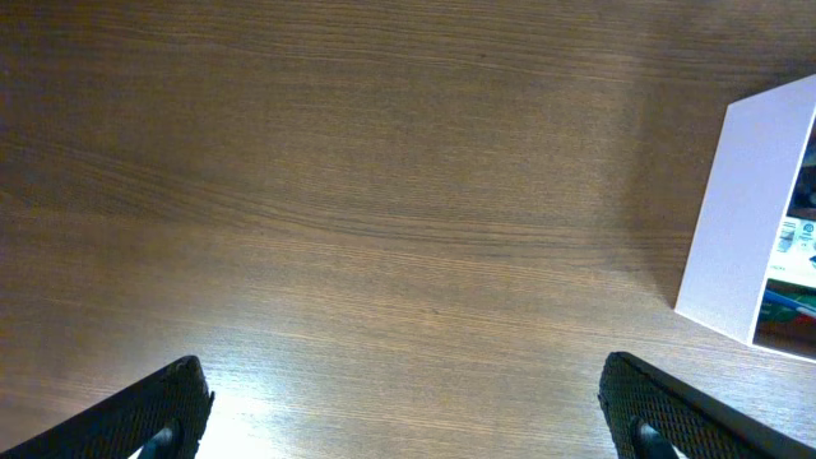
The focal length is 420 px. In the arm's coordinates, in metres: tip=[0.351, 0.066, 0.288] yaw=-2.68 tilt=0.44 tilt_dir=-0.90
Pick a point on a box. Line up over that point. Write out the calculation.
Box: at (749, 276)
Where the gripper would land: (440, 257)
Gap right in the picture ≈ 0.222 m
Gap up in the picture ≈ -0.002 m
Picture right, in the arm's axes = (cos(yaw), sin(yaw)) = (cos(-2.68), sin(-2.68)) = (-0.895, -0.445)
Picture up, in the arm's axes = (-sin(yaw), cos(yaw)) = (0.445, -0.895)
Move = gap right * picture right + gap up * picture up = 0.222 * (-0.895, -0.445) + (-0.002) * (0.445, -0.895) = (-0.200, -0.097) m
Target = tip + move = (0.351, 0.066) + (-0.200, -0.097) = (0.151, -0.031) m
Length of the move = sqrt((-0.200)^2 + (-0.097)^2) = 0.222 m
Already lined up (within 0.02 m)? 0.222 >= 0.02, so no
